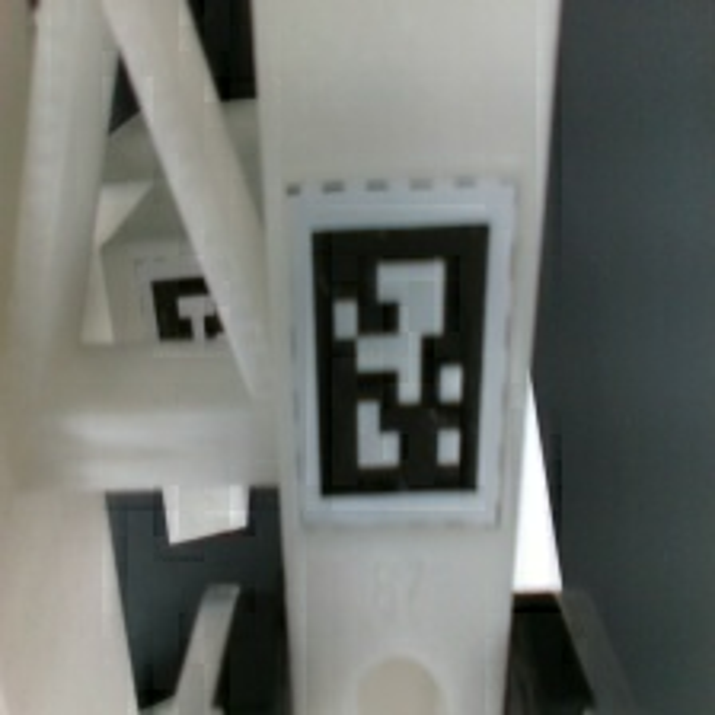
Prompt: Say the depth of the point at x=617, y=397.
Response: 0.228 meters.

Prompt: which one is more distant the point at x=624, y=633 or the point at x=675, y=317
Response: The point at x=624, y=633.

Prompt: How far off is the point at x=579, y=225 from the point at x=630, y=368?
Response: 0.047 meters.

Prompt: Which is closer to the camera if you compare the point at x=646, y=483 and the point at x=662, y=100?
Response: The point at x=662, y=100.

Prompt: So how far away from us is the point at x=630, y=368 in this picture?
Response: 0.225 meters.

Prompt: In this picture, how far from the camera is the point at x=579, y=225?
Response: 0.210 meters.

